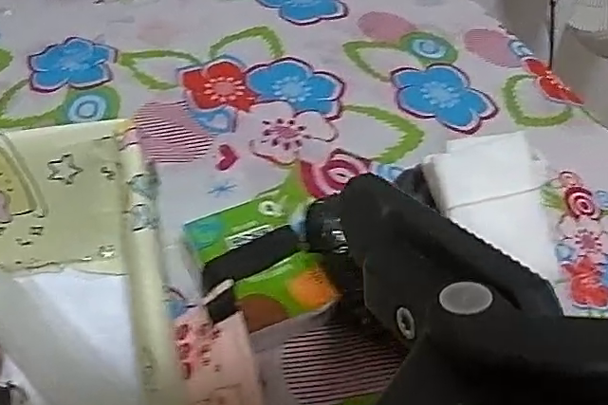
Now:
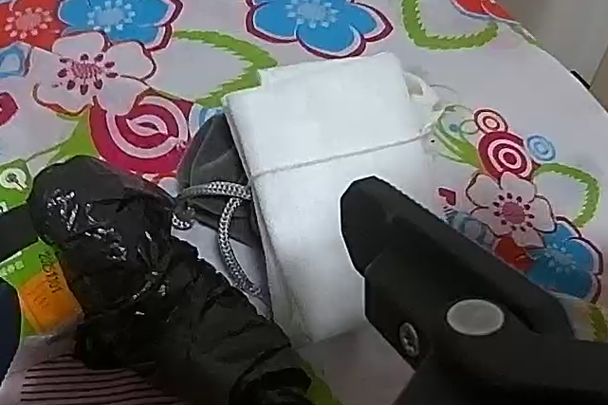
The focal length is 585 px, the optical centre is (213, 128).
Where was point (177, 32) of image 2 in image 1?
[347, 106]
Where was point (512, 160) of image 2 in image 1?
[586, 207]
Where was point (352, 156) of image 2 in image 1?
[503, 197]
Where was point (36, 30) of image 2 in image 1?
[233, 96]
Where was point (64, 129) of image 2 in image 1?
[279, 175]
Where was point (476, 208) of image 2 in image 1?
[564, 238]
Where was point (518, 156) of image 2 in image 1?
[589, 204]
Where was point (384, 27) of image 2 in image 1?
[493, 109]
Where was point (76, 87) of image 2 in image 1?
[280, 144]
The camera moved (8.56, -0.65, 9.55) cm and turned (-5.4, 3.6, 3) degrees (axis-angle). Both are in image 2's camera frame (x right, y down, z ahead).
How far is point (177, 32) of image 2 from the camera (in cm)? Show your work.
Match in image 1: (347, 106)
Lens distortion: small
With the camera's turn undone = (347, 106) rotated by (5.4, -3.6, -3) degrees = (307, 45)
Disparity in x = 307 - 177 = 130 px
Pixels from centre = 307 - 213 = 94 px
Depth = (focal length * move right - pixels from centre * move ahead) / disparity = (585 * 8.56 - 94 * 9.55) / 130 = (5007.6 - 897.7) / 130 = 4109.9 / 130 = 31.6 cm
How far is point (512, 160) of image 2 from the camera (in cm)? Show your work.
Match in image 1: (586, 207)
Lens distortion: too large to triangulate
Depth: about 24.0 cm
